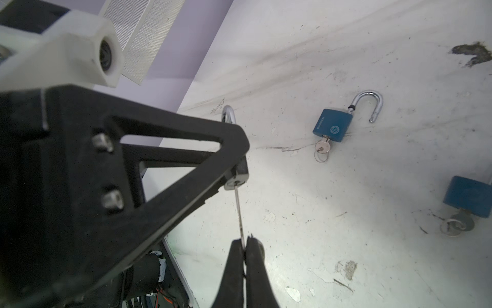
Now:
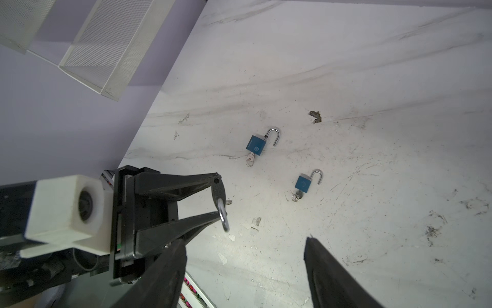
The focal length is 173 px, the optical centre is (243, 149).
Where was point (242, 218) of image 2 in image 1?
[312, 258]
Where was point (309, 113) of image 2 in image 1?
[452, 51]
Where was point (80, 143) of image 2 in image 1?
hidden
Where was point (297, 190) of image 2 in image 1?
[451, 210]
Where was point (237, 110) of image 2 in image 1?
[292, 79]
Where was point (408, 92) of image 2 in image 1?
out of view
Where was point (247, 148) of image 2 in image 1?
[316, 131]
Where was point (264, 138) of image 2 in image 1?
[350, 110]
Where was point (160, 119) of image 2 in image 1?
[191, 112]
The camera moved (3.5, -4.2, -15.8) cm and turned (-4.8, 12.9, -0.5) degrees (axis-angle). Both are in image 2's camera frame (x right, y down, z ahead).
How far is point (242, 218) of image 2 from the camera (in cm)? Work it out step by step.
In image 1: (312, 258)
Lens distortion: small, but non-square pixels can throw off triangulation
Estimated depth ≈ 38.5 cm
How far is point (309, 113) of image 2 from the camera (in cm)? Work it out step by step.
In image 1: (452, 51)
Lens distortion: small, but non-square pixels can throw off triangulation
Estimated depth ≈ 38.3 cm
